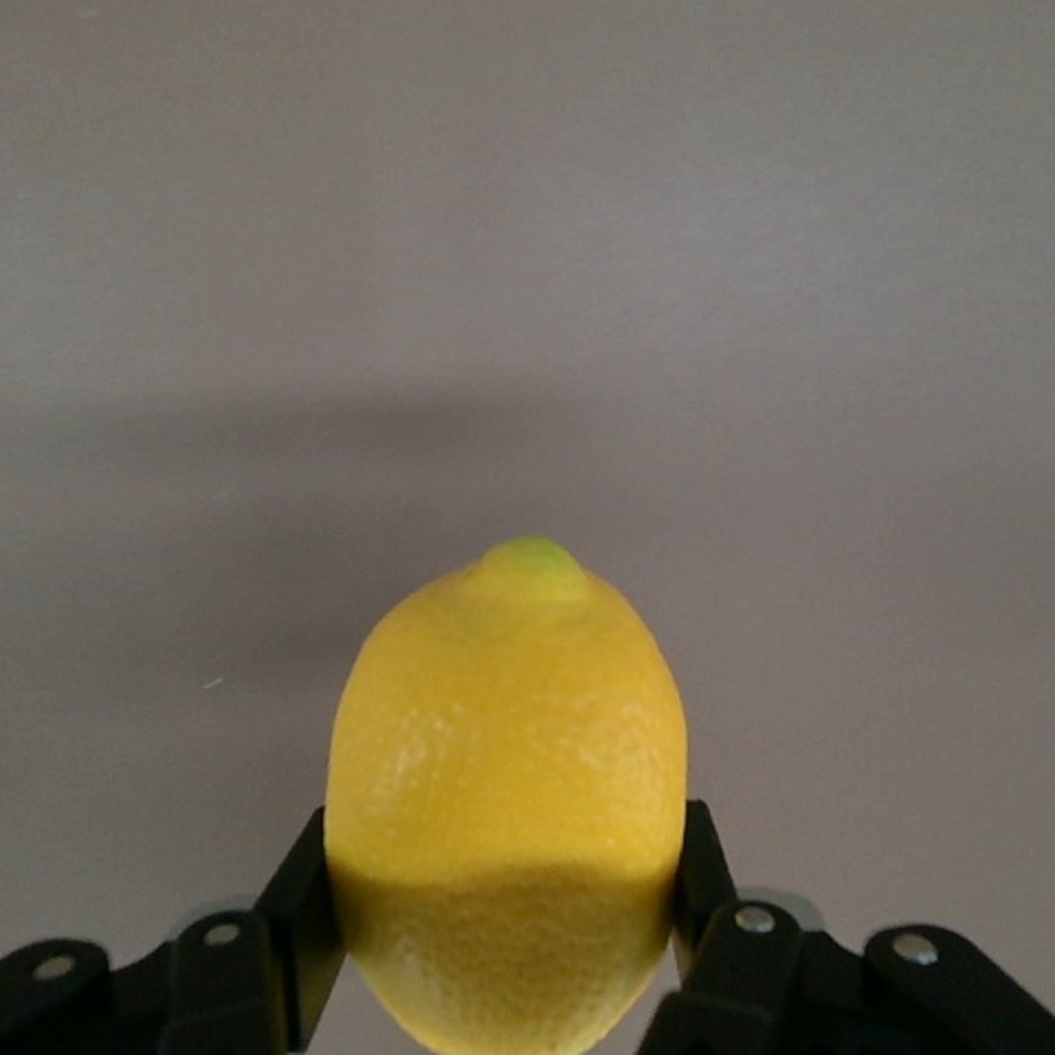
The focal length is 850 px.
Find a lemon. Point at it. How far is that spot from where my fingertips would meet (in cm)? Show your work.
Where the fingertips would meet: at (510, 840), depth ≈ 16.4 cm
Lemon: at (508, 763), depth ≈ 12.9 cm
Ahead = object depth - fingertip depth = 12.9 - 16.4 = -3.5 cm
Right of the fingertips ≈ 0.2 cm
Down from the fingertips ≈ -2.4 cm
Distance = sqrt(ahead^2 + right^2 + down^2) = sqrt((-3.5)^2 + 0.2^2 + (-2.4)^2) = 4.2 cm
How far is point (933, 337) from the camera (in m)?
0.385
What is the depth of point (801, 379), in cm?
39.0
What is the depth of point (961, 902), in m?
0.455
